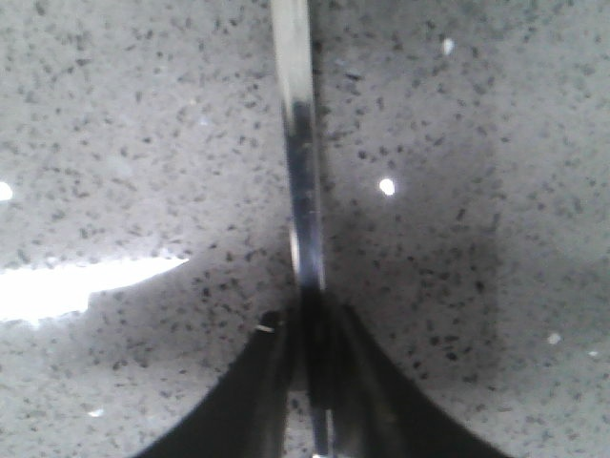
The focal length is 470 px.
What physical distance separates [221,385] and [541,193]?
3.78 inches

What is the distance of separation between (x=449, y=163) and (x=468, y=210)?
0.044 feet

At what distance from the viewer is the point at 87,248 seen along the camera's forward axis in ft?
0.389

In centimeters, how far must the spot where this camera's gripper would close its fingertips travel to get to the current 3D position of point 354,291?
1.9

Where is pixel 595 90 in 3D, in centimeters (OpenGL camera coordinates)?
(7.6, 3.3, -12.3)

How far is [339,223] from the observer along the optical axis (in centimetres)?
12.3

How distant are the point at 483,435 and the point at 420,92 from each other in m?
0.097

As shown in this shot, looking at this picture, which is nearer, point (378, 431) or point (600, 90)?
point (378, 431)

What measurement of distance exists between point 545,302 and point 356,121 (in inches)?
2.84

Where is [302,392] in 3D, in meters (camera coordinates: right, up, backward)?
(0.000, -0.047, -0.128)

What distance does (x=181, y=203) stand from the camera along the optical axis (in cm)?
11.9

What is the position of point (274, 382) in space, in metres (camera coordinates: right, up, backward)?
(-0.005, -0.029, -0.084)

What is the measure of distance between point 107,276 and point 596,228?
0.130 meters

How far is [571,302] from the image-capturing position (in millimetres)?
130

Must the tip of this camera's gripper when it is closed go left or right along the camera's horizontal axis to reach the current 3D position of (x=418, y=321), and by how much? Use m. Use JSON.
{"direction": "right", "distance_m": 0.029}

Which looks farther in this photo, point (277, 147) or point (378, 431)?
point (277, 147)

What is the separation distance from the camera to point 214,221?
0.394ft

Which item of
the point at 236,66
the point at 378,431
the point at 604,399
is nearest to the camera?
the point at 378,431

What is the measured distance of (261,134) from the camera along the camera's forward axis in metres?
0.118

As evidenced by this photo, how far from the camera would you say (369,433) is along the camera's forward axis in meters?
0.067

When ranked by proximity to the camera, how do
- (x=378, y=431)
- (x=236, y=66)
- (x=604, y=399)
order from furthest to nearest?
(x=604, y=399)
(x=236, y=66)
(x=378, y=431)

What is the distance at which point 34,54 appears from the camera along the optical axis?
0.112m

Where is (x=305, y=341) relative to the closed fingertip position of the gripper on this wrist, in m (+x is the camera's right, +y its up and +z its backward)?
(-0.002, -0.001, -0.007)

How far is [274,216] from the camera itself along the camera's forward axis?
0.397 ft

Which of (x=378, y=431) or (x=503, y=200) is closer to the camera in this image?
(x=378, y=431)

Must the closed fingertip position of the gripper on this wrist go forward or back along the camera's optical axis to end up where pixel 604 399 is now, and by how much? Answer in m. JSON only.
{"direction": "forward", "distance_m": 0.019}
